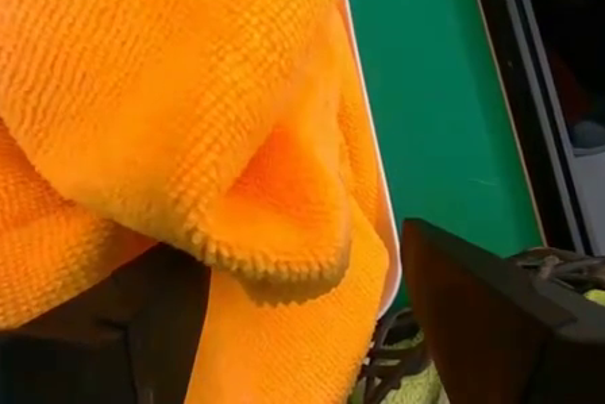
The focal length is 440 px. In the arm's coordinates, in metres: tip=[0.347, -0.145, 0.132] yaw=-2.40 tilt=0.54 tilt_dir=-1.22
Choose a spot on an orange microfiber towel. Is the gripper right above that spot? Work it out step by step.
Orange microfiber towel: pixel (106, 54)
Going straight down, the gripper lands at: (313, 233)
Gap right in the image ≈ -0.047 m
Gap up in the image ≈ 0.034 m
Image right, in the arm's axes = (cos(yaw), sin(yaw)) = (cos(-2.40), sin(-2.40)) = (-0.737, -0.675)
Image up, in the arm's axes = (-sin(yaw), cos(yaw)) = (0.675, -0.737)
Move = gap right · image right + gap up · image up = -0.047 · (-0.737, -0.675) + 0.034 · (0.675, -0.737) = (0.058, 0.007) m
Target = tip + move = (0.347, -0.145) + (0.058, 0.007) = (0.405, -0.138) m
Length of the move = √(0.058² + 0.007²) = 0.058 m
Lined up (within 0.02 m)? 0.058 ≥ 0.02, so no
